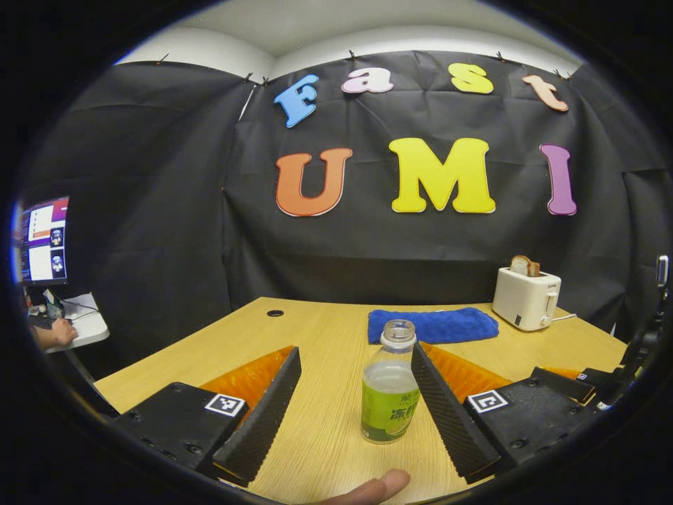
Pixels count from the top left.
Input: How far does point 353,383 lie from the point of view of this shot, in millimeters? No need to be exact. Tell me briefly.
Output: 298mm or so.
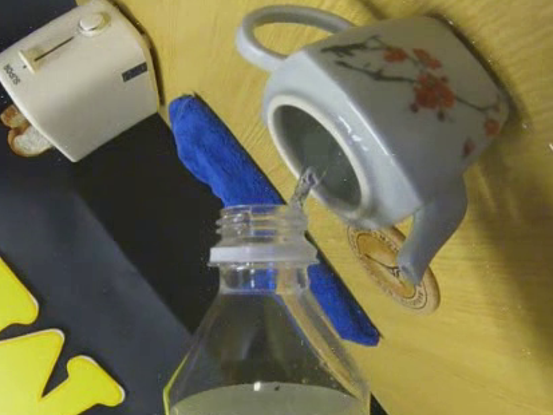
Input: How far does point 28,376 lie from the point of view of this shot, in millimeters? No need to be exact. Tell me briefly.
Output: 501mm or so.
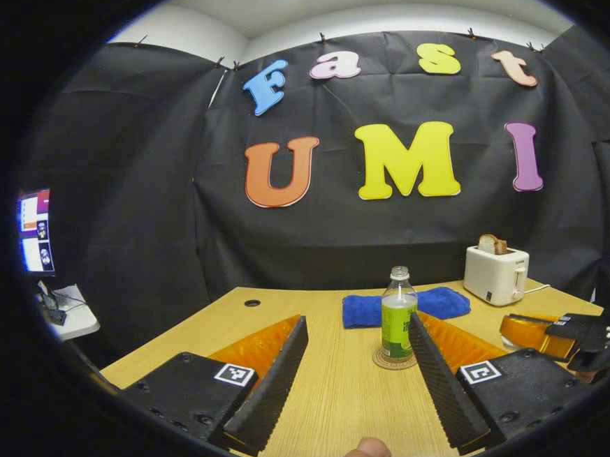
Input: How far does point 488,134 lie from the point of view of this shot, in millimeters? No need to be exact. Tell me briefly.
Output: 484mm or so.
